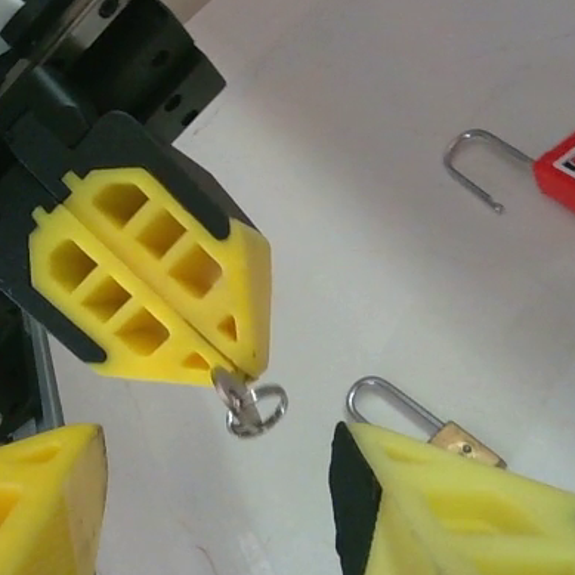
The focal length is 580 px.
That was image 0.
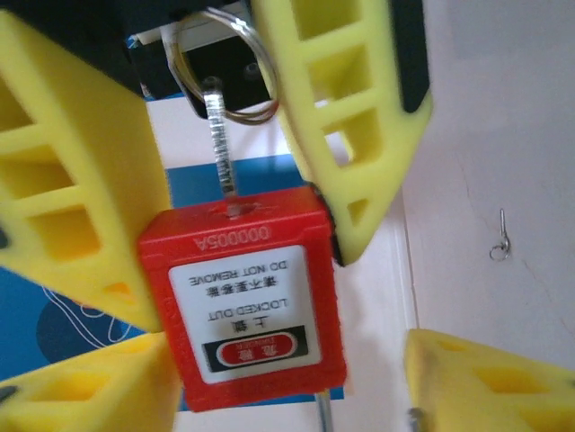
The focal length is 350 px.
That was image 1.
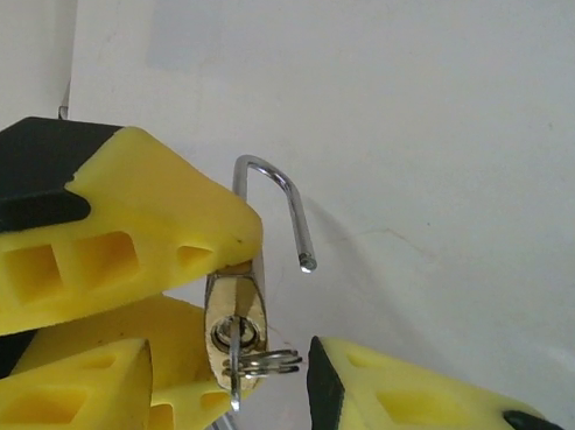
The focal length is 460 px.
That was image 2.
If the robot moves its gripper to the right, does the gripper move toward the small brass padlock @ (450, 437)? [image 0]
Yes.
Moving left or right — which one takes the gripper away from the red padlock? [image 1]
Right.
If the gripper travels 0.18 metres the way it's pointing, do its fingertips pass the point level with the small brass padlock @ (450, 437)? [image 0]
Yes.
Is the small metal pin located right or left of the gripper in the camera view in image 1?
Right.
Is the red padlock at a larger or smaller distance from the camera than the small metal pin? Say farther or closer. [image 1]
Closer.
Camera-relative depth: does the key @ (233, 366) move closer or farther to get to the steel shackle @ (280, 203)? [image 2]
Farther.
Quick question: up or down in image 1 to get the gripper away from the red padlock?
Down.
